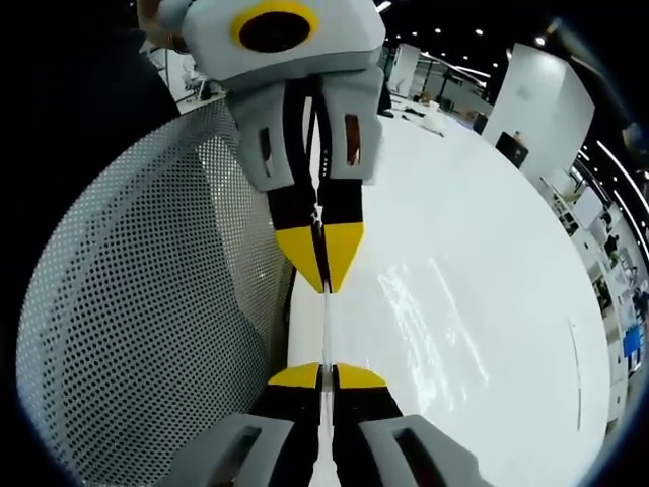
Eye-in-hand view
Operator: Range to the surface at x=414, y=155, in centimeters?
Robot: around 44.9 cm
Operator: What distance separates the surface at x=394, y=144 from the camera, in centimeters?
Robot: around 46.9 cm
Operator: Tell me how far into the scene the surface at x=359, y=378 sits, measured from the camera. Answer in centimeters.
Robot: around 9.1 cm
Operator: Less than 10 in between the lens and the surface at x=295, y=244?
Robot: yes
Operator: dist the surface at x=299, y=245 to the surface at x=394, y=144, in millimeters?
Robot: around 488 mm
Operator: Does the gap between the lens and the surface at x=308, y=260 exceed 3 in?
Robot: yes
